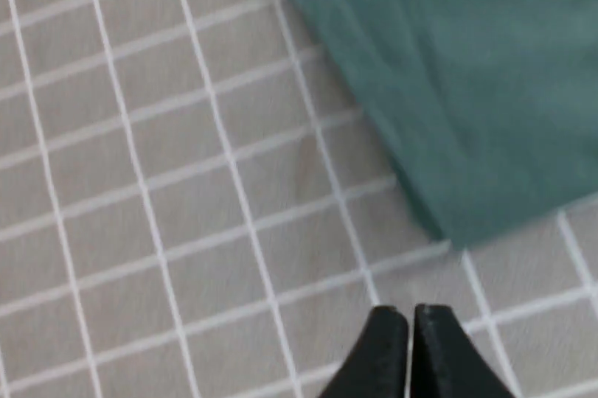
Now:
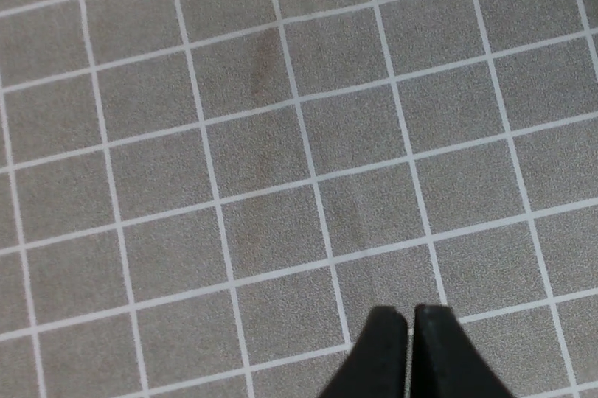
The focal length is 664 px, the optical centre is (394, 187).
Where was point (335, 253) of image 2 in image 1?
hidden
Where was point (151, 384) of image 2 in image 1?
out of view
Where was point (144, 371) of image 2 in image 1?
out of view
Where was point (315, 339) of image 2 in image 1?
out of view
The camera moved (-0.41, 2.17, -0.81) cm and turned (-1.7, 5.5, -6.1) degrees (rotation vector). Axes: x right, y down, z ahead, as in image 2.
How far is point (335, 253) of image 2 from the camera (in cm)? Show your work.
In image 1: hidden, so can't triangulate
Depth ≈ 31.1 cm
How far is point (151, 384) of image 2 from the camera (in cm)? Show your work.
In image 1: out of view, so can't triangulate
Depth ≈ 30.8 cm
